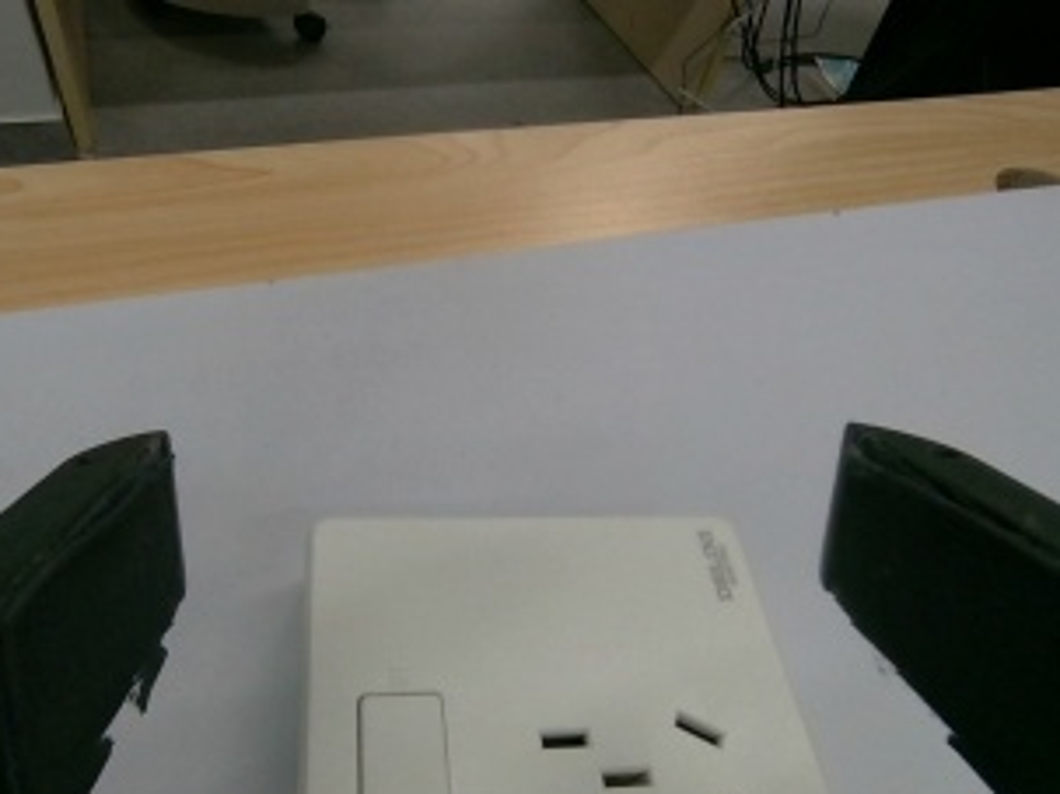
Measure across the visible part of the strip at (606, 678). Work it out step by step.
True size ≈ 8.4 cm
Edge pixels: (309, 678), (785, 678)
Size in pixels = 785 − 309 = 476 px
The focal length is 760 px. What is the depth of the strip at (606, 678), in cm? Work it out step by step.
Depth = focal length × true size ÷ size in pixels = 760 × 8.4 ÷ 476 = 13.4 cm
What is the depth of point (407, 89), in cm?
149.2
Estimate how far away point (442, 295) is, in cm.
22.2
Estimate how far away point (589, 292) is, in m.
0.231
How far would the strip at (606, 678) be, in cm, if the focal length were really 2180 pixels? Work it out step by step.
Depth = focal length × true size ÷ size in pixels = 2180 × 8.4 ÷ 476 = 38.5 cm
